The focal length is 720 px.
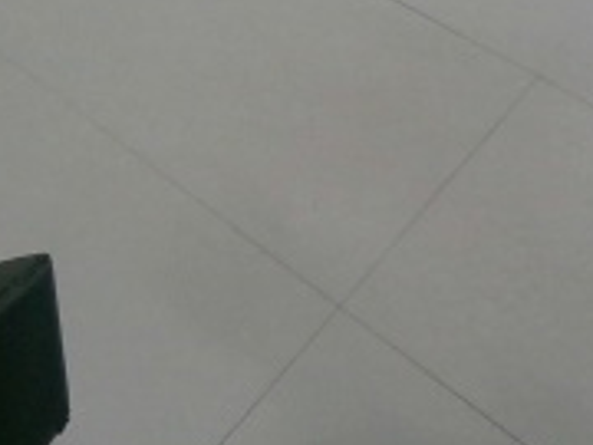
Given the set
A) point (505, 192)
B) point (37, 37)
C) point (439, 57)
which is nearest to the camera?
point (505, 192)

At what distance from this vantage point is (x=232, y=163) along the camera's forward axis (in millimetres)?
215

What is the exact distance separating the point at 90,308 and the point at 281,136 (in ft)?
0.242

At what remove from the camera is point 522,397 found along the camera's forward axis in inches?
6.72

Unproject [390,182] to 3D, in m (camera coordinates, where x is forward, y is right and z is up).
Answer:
(0.204, 0.027, 0.011)

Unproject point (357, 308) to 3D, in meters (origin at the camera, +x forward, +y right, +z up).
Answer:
(0.188, 0.016, -0.023)

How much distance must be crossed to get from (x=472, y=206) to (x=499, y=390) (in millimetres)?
52

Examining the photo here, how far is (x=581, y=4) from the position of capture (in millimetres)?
223

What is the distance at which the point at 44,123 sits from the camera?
23.3 centimetres

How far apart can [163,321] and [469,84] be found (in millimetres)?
113

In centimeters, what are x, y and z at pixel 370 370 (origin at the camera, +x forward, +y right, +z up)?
(18.0, 1.9, -3.8)

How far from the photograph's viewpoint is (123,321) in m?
0.197

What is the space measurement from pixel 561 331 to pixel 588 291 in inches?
0.51

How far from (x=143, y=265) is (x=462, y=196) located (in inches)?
3.60

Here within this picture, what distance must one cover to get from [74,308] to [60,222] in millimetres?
28

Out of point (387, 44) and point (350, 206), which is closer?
point (350, 206)

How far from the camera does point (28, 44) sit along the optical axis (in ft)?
0.817

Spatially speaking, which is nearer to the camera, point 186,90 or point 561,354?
point 561,354

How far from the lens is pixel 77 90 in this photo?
237mm

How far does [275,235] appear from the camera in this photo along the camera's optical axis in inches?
7.94

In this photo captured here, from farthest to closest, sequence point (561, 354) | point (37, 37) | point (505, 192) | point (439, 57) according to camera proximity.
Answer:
point (37, 37) → point (439, 57) → point (505, 192) → point (561, 354)

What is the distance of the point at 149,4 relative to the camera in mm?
249

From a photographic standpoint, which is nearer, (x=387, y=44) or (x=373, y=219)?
(x=373, y=219)
